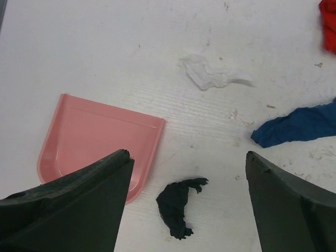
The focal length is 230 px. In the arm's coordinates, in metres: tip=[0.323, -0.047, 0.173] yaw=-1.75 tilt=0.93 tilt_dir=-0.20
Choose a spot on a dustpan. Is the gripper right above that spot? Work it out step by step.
Dustpan: pixel (99, 136)
Spot straight below the gripper: (188, 146)
Offset right in the image ≈ -0.123 m
Offset up in the image ≈ 0.011 m
Image right, in the arm's axes = (cos(yaw), sin(yaw)) = (cos(-1.75), sin(-1.75)) = (-0.178, -0.984)
Image up, in the arm's axes = (-sin(yaw), cos(yaw)) = (0.984, -0.178)
Move = offset right × image right + offset up × image up = -0.123 × (-0.178, -0.984) + 0.011 × (0.984, -0.178) = (0.033, 0.119) m
Goal = tip + move = (0.323, -0.047) + (0.033, 0.119) = (0.356, 0.072) m
Length of the move = √(0.033² + 0.119²) = 0.123 m
Lined up (within 0.02 m)? 0.123 ≥ 0.02, so no
